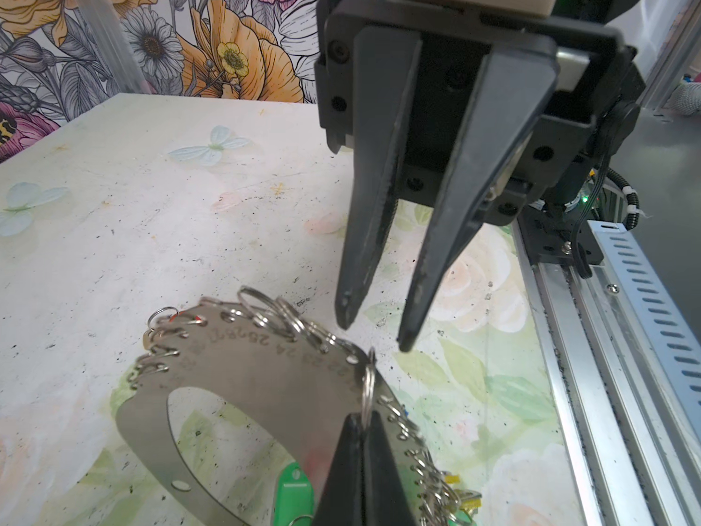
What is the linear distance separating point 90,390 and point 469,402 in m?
0.285

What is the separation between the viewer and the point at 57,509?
204 millimetres

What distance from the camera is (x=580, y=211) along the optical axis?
0.343 metres

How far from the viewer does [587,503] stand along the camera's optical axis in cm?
19.1

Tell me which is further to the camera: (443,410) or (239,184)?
(239,184)

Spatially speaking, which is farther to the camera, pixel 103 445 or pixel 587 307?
pixel 587 307

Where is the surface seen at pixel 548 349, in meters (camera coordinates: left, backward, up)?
(-0.165, -0.256, -0.067)

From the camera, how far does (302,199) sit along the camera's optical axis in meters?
0.394

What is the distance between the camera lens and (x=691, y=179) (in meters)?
0.390

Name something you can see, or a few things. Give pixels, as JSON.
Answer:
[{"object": "split ring", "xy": [368, 381]}, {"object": "keyring", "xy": [266, 371]}]

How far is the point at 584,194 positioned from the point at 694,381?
0.654 feet

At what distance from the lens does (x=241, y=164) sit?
0.452 meters

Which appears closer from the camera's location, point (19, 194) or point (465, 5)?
point (465, 5)

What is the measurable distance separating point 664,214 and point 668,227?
2.3 centimetres

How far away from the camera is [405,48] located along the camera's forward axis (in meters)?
0.089

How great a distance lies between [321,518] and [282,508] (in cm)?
16.4

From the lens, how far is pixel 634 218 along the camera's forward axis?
34.4 cm

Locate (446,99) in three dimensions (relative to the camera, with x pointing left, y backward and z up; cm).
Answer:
(-3.2, -10.3, 5.2)
